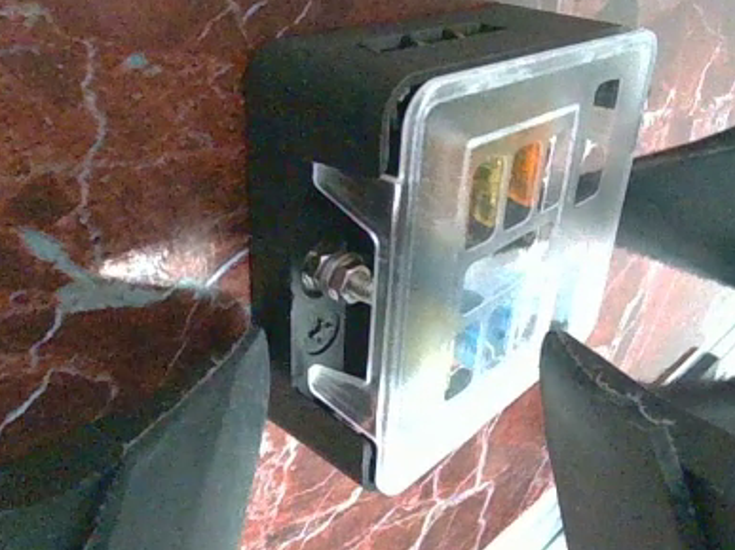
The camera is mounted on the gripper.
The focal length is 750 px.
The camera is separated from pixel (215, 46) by 4.8 inches.
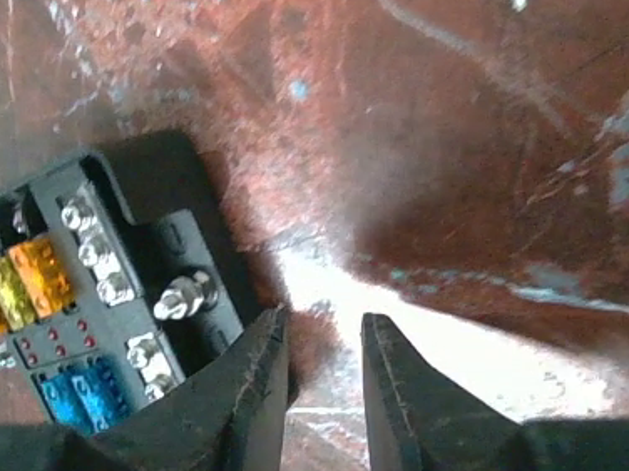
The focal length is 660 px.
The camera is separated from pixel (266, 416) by 3.6 inches.
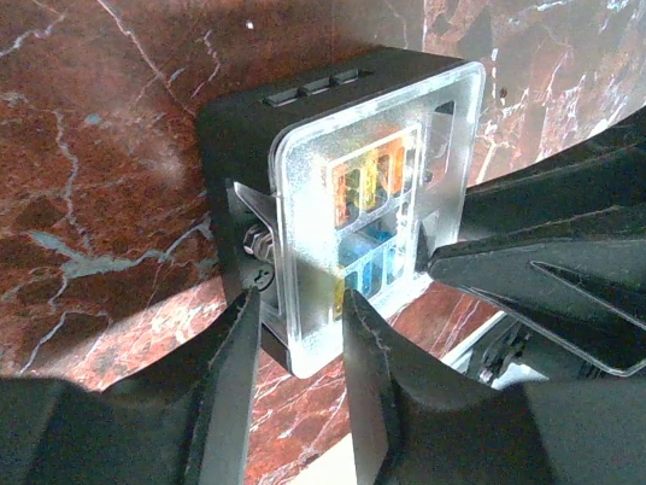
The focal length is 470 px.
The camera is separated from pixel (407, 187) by 6.0 inches.
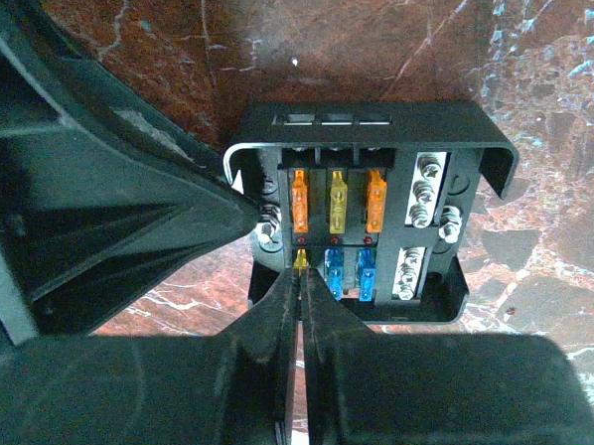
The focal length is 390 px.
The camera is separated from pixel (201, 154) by 5.5 inches.
